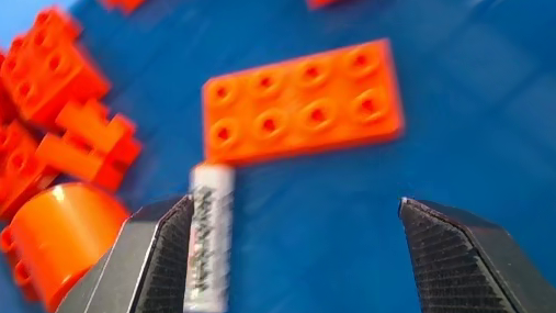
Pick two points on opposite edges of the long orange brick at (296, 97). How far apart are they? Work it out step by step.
True span ≈ 3.1 cm
Endpoints: (289, 61), (307, 153)
Apparent span = √((307 − 289)² + (153 − 61)²) = 94 px
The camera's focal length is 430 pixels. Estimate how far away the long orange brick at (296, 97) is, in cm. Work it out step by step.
Distance = focal length × true span ÷ apparent span = 430 × 3.1 ÷ 94 = 14.2 cm
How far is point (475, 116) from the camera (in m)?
0.124
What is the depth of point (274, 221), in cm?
13.7
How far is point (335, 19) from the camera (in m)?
0.147
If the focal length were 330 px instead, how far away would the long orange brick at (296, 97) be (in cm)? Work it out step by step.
Distance = focal length × true span ÷ apparent span = 330 × 3.1 ÷ 94 = 10.9 cm
